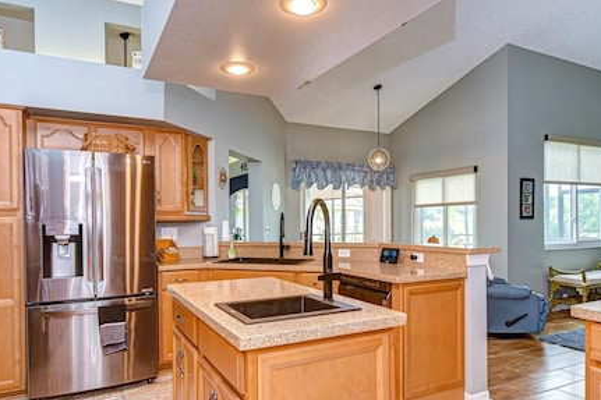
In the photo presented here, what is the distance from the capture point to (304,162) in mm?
7226

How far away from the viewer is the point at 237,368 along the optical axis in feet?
4.82

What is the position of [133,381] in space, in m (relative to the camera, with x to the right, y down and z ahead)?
(-1.29, 1.39, 3.25)

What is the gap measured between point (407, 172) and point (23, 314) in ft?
21.1

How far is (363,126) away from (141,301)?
18.1 ft

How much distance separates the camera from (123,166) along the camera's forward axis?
319cm

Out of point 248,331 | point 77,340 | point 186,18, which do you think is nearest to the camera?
point 248,331

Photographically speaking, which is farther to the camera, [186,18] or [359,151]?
[359,151]

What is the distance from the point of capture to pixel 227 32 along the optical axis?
236cm

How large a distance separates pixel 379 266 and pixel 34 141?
9.60 ft

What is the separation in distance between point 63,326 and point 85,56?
2422 millimetres

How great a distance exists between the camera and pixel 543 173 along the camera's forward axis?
21.2ft

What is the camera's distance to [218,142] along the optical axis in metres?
4.54

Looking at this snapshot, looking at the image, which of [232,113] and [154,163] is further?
[232,113]

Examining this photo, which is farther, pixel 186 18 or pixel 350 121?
pixel 350 121

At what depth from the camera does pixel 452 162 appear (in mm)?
7085

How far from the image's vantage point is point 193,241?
433 cm

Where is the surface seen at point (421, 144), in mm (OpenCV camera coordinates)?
(2136, -988, 7659)

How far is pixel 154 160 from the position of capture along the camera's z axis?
3.37 metres

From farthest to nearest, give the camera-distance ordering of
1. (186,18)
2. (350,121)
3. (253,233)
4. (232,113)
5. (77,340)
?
(350,121) > (253,233) > (232,113) > (77,340) > (186,18)

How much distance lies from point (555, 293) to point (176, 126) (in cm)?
596

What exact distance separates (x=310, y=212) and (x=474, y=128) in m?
5.50

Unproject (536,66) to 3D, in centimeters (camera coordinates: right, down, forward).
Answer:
(345, -197, 641)
